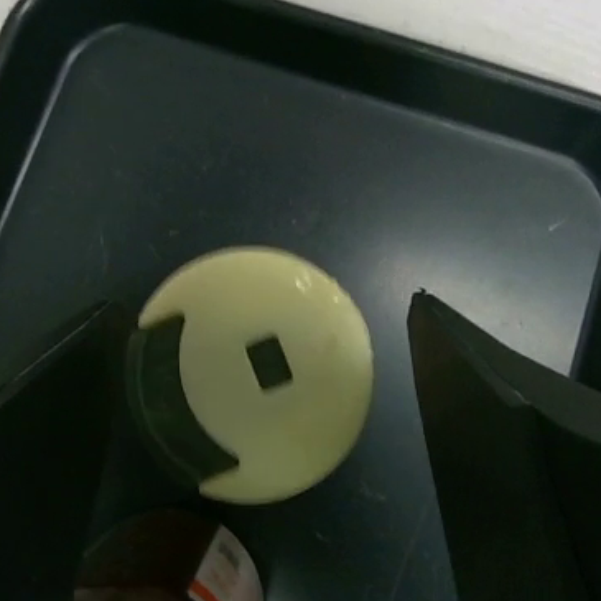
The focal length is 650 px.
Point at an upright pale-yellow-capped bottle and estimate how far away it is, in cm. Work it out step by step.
Location: (269, 372)
Endpoints: (164, 283), (341, 460)
Size in the image = √((341 − 164)² + (460 − 283)²) = 250 px
Actual size ≈ 4.6 cm
Distance = focal length × actual size ÷ size in the image = 650 × 4.6 ÷ 250 = 12.0 cm
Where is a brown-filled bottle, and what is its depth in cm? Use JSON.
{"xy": [162, 570], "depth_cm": 16.0}
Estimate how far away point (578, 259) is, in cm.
23.0
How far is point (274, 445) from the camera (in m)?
0.117
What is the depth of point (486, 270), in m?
0.230
